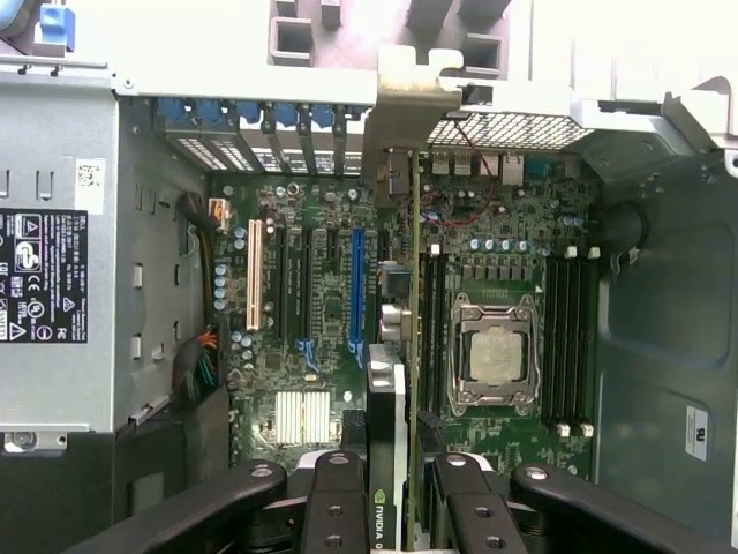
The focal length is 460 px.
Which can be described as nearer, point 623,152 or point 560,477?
point 560,477

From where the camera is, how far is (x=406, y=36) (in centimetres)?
38.9

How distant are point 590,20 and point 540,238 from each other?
20.8cm

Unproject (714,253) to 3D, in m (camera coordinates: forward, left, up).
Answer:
(0.260, -0.201, 0.017)

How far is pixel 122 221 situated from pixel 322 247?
168mm

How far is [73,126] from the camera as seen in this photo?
0.216 m

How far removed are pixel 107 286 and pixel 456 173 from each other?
0.258m

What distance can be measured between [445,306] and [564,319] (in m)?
0.102

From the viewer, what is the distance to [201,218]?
0.305 m

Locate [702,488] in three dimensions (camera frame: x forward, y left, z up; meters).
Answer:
(0.267, -0.199, -0.123)

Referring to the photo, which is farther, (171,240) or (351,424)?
(171,240)

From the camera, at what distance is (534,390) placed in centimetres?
38.1

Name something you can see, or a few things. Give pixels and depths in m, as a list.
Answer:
- processor socket [495, 352]: 0.374 m
- gpu [385, 417]: 0.129 m

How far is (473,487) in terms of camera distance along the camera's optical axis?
94 millimetres

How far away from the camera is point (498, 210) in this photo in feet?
1.231

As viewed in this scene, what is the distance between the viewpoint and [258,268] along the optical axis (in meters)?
0.355

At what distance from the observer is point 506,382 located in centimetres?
37.8

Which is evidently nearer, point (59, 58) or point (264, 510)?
point (264, 510)
